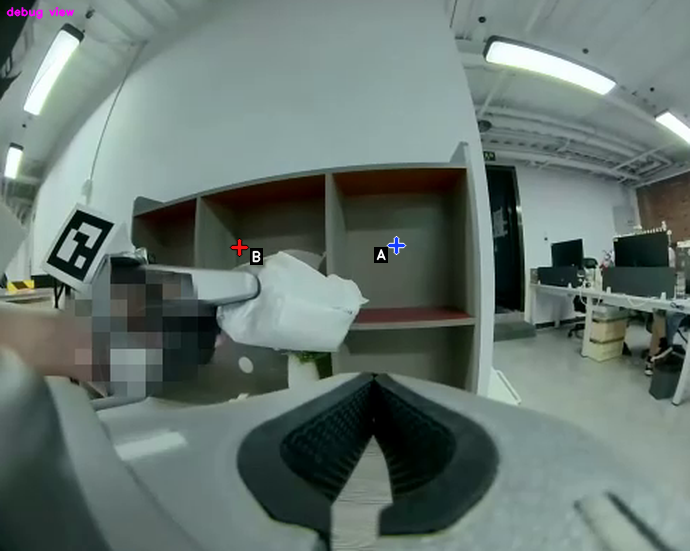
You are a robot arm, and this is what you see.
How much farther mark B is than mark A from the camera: 3.3 inches.
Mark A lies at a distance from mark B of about 15.8 inches.
